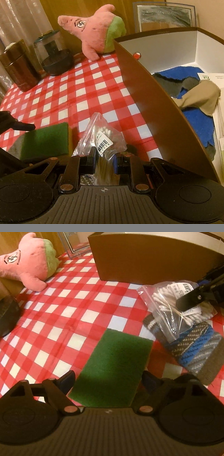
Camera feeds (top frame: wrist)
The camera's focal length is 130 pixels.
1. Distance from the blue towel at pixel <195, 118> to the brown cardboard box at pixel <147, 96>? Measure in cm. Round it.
10 cm
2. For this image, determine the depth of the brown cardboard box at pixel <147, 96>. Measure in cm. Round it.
16 cm
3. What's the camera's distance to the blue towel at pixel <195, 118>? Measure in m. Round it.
0.19 m
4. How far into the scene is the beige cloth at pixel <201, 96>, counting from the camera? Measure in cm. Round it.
17 cm
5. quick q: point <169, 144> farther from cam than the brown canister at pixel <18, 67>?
no
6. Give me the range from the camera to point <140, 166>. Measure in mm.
74 mm
